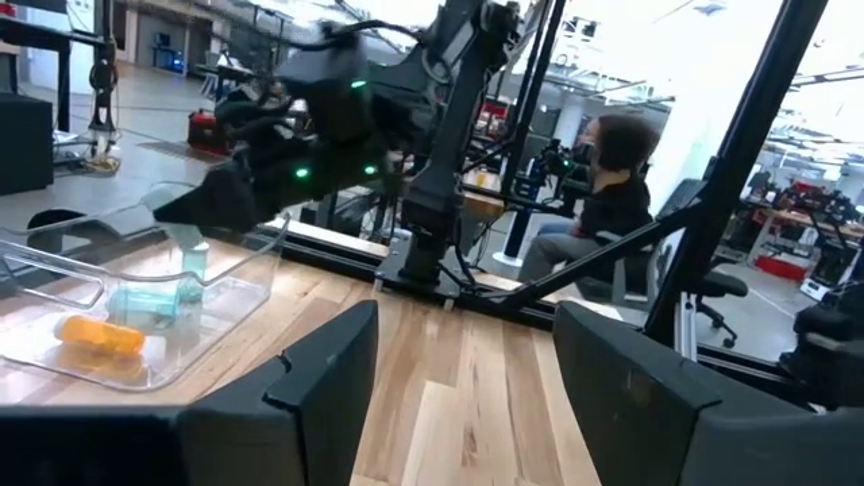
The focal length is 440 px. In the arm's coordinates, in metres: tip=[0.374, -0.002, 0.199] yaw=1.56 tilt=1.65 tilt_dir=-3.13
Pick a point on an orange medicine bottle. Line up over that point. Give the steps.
Orange medicine bottle: at (85, 331)
Spot straight below the gripper: below the picture
Gap right in the picture ≈ -0.253 m
Gap up in the picture ≈ 0.208 m
Picture right, in the arm's axes = (cos(yaw), sin(yaw)) = (cos(1.56), sin(1.56)) = (0.011, 1.000)
Picture up, in the arm's axes = (-sin(yaw), cos(yaw)) = (-1.000, 0.011)
Move = gap right * picture right + gap up * picture up = -0.253 * (0.011, 1.000) + 0.208 * (-1.000, 0.011) = (-0.211, -0.251) m
Target = tip + move = (0.374, -0.002) + (-0.211, -0.251) = (0.163, -0.253) m
Distance to move = sqrt((-0.211)^2 + (-0.251)^2) = 0.328 m
Already lined up (within 0.02 m)? 0.328 >= 0.02, so no
